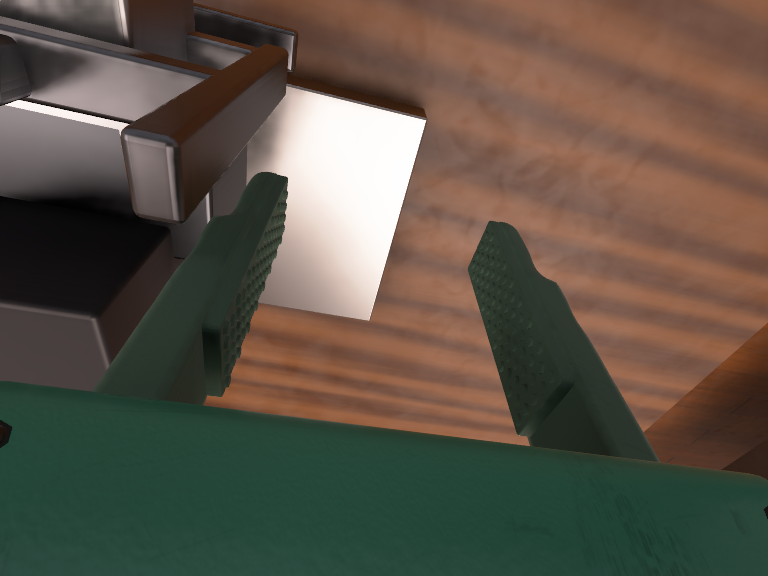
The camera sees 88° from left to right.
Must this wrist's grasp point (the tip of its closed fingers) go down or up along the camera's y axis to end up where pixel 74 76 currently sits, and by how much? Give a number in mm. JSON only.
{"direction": "up", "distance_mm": 29}

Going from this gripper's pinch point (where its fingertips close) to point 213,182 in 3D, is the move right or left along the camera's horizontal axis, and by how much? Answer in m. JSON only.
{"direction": "left", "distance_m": 0.040}

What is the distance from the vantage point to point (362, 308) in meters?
0.39

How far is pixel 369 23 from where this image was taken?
0.27 meters

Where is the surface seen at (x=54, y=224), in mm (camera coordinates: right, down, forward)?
(-111, -21, 133)

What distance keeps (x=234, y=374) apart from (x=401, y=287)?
24.3cm

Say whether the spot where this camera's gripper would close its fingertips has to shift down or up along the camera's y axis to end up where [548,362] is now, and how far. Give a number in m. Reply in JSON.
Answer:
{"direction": "down", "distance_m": 0.042}

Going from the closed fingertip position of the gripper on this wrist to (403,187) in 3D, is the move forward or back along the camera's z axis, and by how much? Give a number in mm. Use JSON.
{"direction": "forward", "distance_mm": 165}

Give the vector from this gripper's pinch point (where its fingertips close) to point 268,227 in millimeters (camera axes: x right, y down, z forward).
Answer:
(-31, 9, -38)

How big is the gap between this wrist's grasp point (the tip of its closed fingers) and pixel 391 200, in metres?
0.18

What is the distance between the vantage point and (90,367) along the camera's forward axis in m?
0.12

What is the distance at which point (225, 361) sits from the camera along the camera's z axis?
0.265 ft

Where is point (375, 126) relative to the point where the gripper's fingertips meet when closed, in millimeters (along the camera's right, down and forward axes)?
(-6, -89, 137)

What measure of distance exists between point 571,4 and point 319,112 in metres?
0.18

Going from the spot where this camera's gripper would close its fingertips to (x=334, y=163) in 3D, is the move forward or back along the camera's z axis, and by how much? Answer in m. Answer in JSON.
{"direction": "forward", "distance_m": 0.153}

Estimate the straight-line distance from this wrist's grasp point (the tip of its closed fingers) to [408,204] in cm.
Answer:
21.1

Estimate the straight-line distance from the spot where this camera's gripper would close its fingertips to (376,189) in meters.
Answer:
0.17

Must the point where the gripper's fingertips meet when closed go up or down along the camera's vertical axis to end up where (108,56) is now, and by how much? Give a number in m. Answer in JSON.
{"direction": "up", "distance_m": 0.033}

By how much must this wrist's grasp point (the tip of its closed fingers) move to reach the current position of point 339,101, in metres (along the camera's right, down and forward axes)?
(-0.031, -0.102, 0.126)

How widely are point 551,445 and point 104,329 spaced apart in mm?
122
